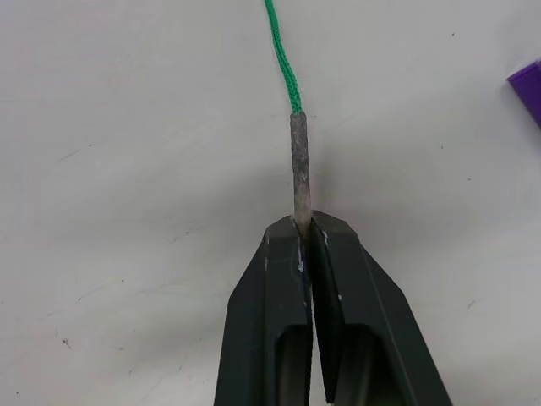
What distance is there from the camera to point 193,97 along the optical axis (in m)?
0.101

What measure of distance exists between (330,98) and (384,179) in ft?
0.096

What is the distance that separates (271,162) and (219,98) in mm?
25

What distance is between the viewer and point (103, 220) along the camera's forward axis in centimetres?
9.9

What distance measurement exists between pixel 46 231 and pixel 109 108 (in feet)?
0.137

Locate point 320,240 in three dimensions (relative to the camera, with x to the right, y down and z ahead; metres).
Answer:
(0.013, 0.010, 0.084)

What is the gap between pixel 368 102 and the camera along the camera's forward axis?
0.101 meters

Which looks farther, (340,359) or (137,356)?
(137,356)

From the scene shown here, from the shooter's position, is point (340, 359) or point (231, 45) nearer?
point (340, 359)

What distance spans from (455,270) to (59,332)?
0.120 m

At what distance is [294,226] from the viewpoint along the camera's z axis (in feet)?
0.302

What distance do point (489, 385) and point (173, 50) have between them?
0.139m

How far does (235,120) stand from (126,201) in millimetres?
41

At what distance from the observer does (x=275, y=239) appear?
0.270 feet

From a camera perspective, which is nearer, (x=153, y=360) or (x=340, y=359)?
(x=340, y=359)

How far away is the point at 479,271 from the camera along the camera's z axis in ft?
0.328

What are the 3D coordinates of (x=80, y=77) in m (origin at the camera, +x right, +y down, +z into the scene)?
(-0.058, -0.038, 0.101)

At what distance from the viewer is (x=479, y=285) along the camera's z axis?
10.0 centimetres

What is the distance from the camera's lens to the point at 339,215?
98 millimetres

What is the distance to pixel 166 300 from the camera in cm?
9.9

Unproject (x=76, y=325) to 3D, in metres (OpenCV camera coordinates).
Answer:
(-0.058, 0.037, 0.098)
